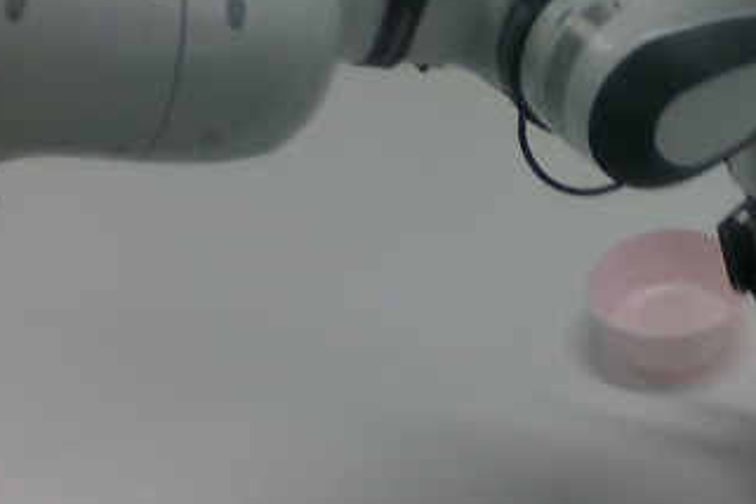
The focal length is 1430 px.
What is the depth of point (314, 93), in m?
0.597
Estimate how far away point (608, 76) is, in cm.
67.8
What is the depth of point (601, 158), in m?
0.697
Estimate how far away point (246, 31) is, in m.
0.559
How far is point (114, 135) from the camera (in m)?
0.559
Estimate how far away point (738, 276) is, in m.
0.906
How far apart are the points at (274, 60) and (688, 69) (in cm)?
20.8
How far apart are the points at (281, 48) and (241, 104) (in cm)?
2.7
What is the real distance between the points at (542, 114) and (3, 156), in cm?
27.9
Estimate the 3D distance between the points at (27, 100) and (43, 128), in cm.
1.6
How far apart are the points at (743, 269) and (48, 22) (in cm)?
50.7
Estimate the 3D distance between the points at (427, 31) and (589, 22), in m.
0.092
